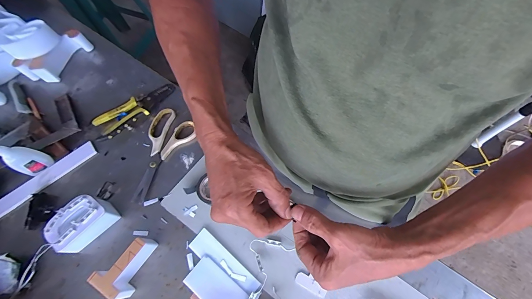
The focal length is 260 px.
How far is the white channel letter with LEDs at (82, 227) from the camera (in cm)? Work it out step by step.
Edge pixels: (52, 248), (108, 202)
Actual size across the view: about 12.0 cm
Size in pixels = sqrt((108 - 52)^2 + (248 - 202)^2) = 72 px
Distance = focal length * actual size / size in pixels = 260 * 12.0 / 72 = 43.3 cm
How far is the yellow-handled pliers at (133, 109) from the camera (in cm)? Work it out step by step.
Edge pixels: (95, 126), (175, 86)
Actual size across the view: about 18.4 cm
Size in pixels = sqrt((175 - 95)^2 + (126 - 86)^2) = 89 px
Distance = focal length * actual size / size in pixels = 260 * 18.4 / 89 = 53.8 cm
